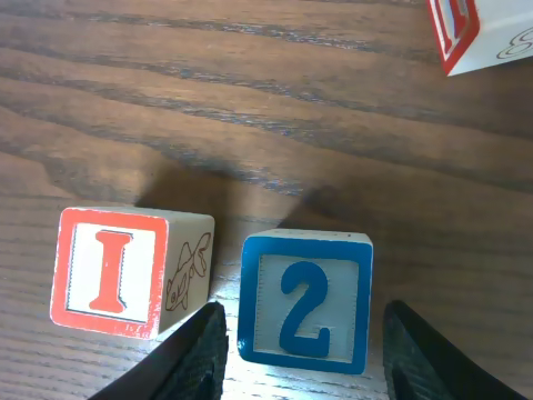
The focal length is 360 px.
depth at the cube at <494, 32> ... 8.1 centimeters
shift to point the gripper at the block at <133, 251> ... left by 4.0 centimeters; up by 2.3 centimeters
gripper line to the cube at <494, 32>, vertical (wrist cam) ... up by 7.2 centimeters
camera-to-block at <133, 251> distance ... 8.7 centimeters
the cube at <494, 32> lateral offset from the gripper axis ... right by 4.4 centimeters
